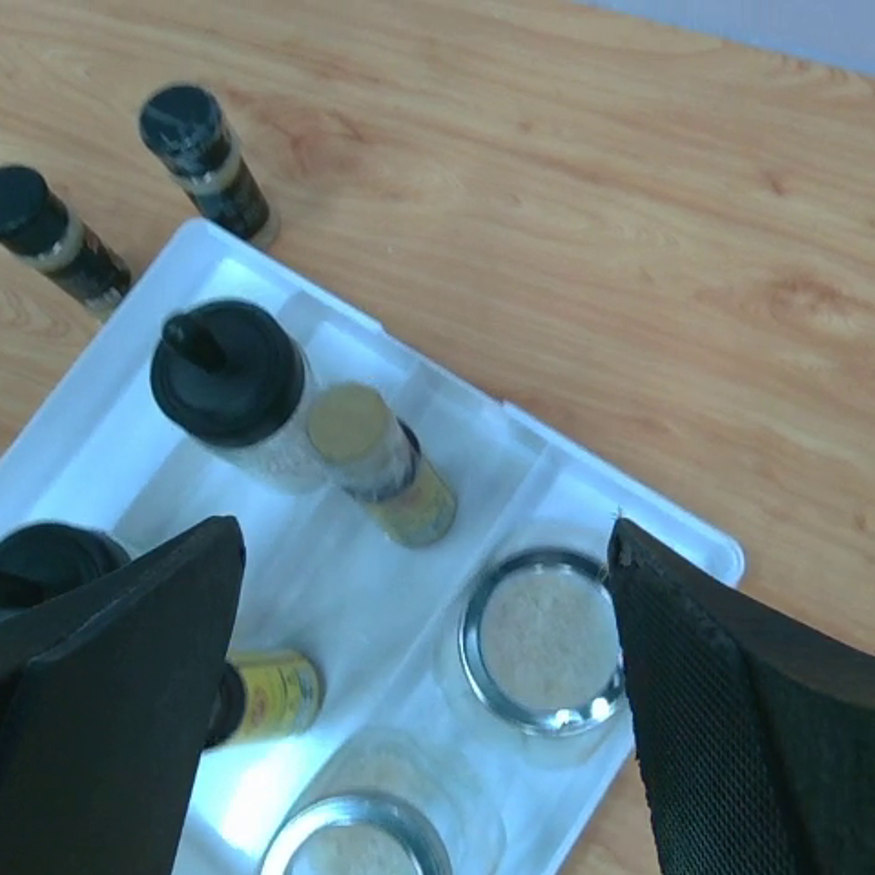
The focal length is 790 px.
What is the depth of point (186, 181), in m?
0.403
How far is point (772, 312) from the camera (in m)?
0.426
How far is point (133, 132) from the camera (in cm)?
51.2
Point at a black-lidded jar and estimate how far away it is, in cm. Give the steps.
Position in the image: (19, 214)
Endpoints: (28, 263), (76, 216)
Size in the image = √((76 - 28)² + (263 - 216)²) = 67 px
Real size ≈ 3.4 cm
Depth = focal length × real size / size in the image = 790 × 3.4 / 67 = 40.1 cm
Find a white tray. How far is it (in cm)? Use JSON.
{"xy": [345, 597], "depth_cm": 40.7}
